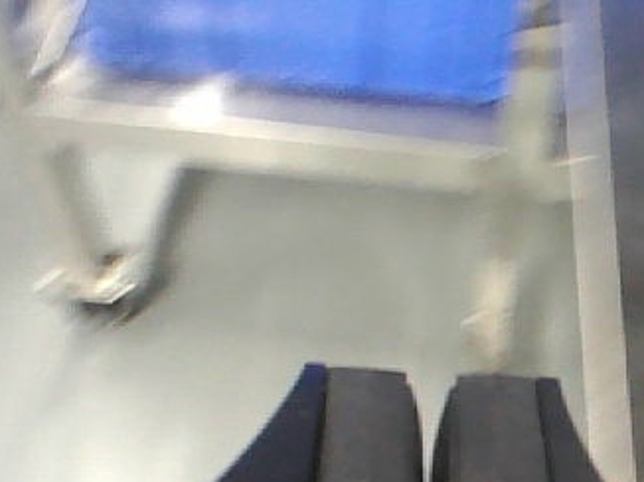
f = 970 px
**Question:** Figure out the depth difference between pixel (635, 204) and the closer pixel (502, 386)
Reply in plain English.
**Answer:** Pixel (635, 204) sits deeper in the scene than pixel (502, 386), by 23.1 centimetres.

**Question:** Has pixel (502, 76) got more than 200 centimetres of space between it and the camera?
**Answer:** no

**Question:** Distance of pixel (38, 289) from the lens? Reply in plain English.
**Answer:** The distance from the camera to pixel (38, 289) is 131.2 centimetres.

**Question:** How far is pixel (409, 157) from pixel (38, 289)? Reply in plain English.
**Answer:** The estimated distance from pixel (38, 289) to pixel (409, 157) is 62.6 centimetres.

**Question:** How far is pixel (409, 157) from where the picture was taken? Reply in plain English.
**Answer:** From the viewpoint of this photo, pixel (409, 157) is 89.6 centimetres away.

